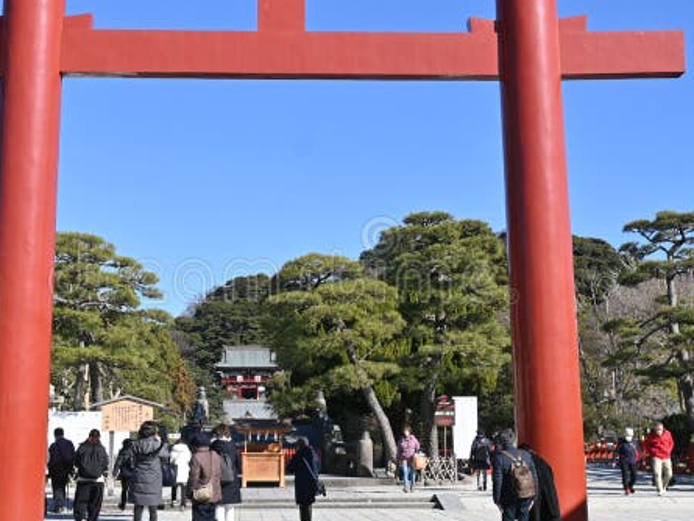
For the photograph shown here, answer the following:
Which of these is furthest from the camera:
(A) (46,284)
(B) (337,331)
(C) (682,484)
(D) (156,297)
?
(D) (156,297)

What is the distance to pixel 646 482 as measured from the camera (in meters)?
24.5

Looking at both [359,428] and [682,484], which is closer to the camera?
[682,484]

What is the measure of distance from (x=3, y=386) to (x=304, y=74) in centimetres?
532

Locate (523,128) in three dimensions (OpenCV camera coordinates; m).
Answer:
(2.21, -1.66, 11.96)

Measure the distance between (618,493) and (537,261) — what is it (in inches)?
423

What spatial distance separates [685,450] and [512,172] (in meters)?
18.7

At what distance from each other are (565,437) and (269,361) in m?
57.0

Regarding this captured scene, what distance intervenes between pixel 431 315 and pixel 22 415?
20060mm

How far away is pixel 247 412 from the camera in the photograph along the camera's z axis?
186 feet

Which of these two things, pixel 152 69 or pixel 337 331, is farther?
pixel 337 331

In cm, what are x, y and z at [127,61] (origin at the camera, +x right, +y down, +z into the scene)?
(-279, -252, 1174)

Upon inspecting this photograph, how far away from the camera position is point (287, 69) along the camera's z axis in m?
11.9

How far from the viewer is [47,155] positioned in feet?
37.3

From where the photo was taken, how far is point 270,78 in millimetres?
12099

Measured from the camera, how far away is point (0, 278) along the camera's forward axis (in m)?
10.9

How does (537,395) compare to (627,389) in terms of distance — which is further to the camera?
(627,389)

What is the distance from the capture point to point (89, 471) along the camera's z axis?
12.4 metres

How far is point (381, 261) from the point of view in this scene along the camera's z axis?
119 feet

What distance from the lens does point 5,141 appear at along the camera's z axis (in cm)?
1123

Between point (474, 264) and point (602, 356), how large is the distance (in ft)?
41.5

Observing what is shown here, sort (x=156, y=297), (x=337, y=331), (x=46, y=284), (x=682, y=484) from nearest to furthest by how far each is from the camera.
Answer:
(x=46, y=284), (x=682, y=484), (x=337, y=331), (x=156, y=297)

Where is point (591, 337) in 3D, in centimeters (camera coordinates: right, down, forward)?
(1033, 327, 4051)
